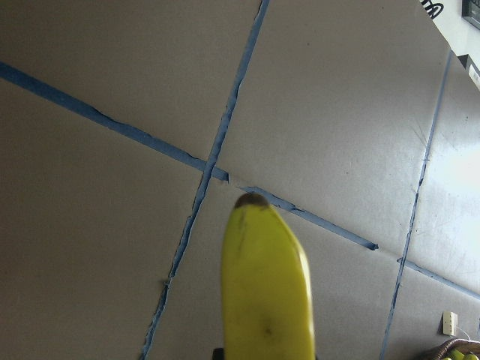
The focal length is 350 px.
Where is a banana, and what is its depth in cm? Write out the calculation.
Position in the image: (265, 274)
Edges: (221, 280), (309, 275)
Apparent size = sqrt((309 - 221)^2 + (280 - 275)^2) = 88 px
Real size ≈ 3.2 cm
Distance from the camera = focal length * real size / apparent size = 350 * 3.2 / 88 = 12.7 cm
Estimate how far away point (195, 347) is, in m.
0.328
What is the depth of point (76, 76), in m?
0.257
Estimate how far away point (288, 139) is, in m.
0.392
